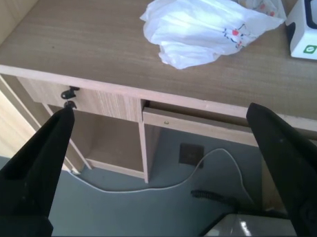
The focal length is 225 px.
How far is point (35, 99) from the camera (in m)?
0.590
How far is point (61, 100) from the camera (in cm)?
55.4
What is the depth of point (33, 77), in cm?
46.8
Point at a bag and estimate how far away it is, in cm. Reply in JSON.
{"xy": [207, 29], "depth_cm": 37.1}
